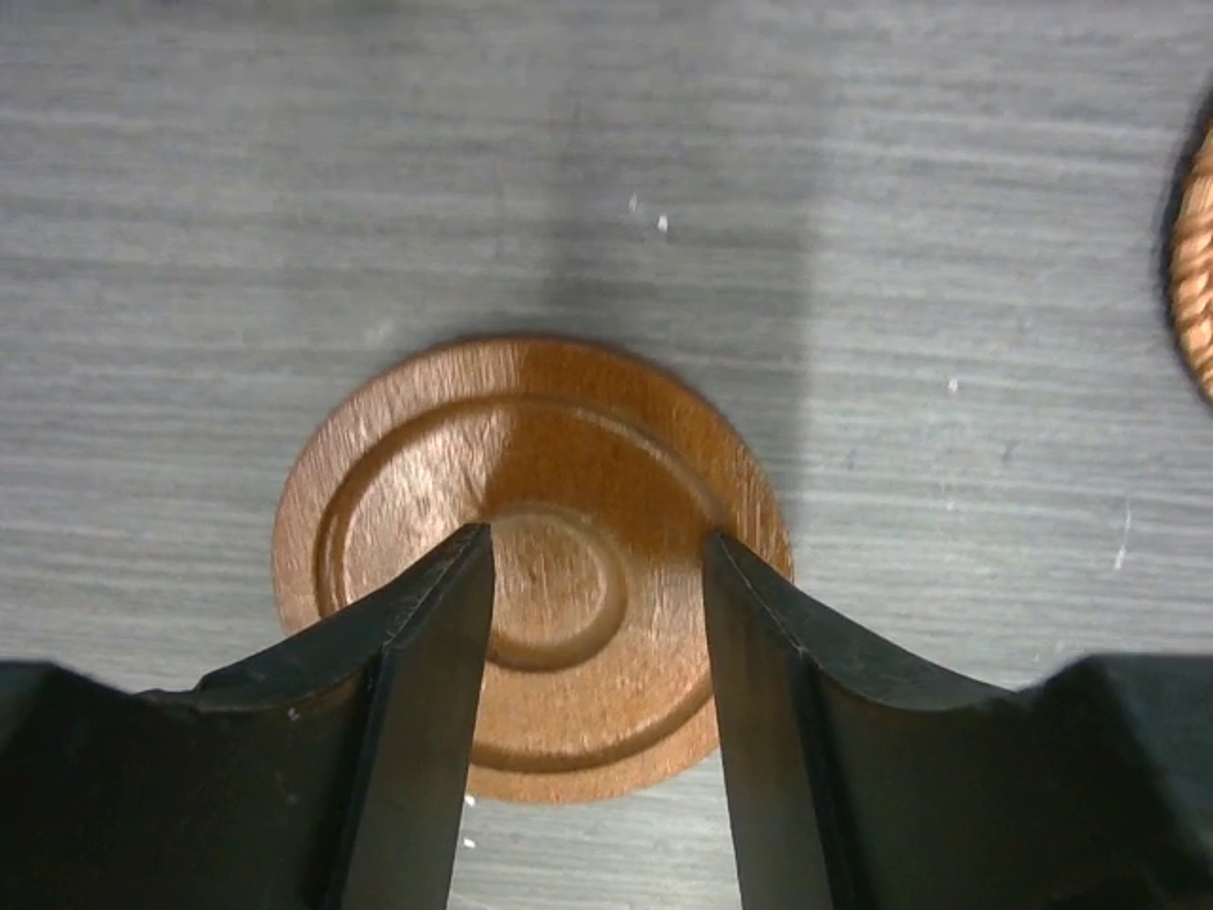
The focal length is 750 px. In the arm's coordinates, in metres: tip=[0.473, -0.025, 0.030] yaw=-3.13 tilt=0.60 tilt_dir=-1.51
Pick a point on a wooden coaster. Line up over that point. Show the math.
Wooden coaster: pixel (599, 469)
Going straight down, the gripper lands at: (596, 536)
Gap right in the image ≈ 0.000 m
Gap up in the image ≈ 0.015 m
Image right, in the arm's axes = (cos(yaw), sin(yaw)) = (cos(-3.13), sin(-3.13)) = (-1.000, -0.012)
Image up, in the arm's axes = (-sin(yaw), cos(yaw)) = (0.012, -1.000)
Move = gap right × image right + gap up × image up = 0.000 × (-1.000, -0.012) + 0.015 × (0.012, -1.000) = (0.000, -0.015) m
Goal = tip + move = (0.473, -0.025) + (0.000, -0.015) = (0.473, -0.040) m
Length of the move = √(0.000² + (-0.015)²) = 0.015 m
Lined up to begin with (within 0.02 m)? 0.015 < 0.02, so yes
